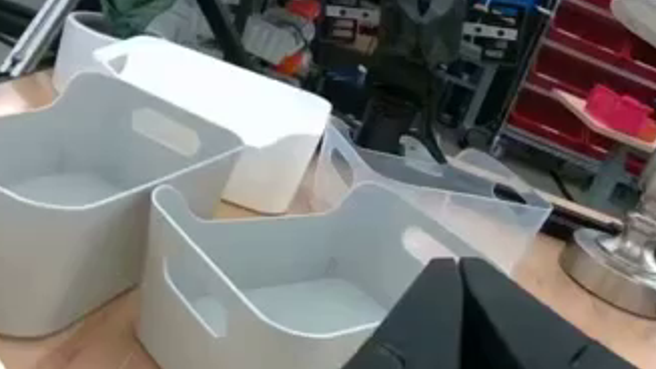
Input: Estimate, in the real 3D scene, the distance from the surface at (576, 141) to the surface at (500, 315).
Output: 434.4 centimetres
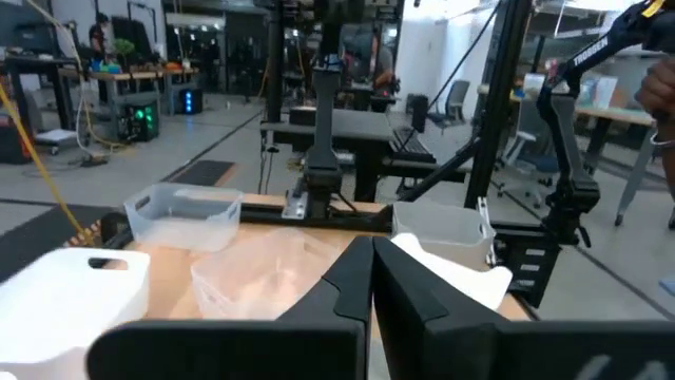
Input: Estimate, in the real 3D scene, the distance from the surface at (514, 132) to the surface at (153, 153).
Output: 406.3 centimetres
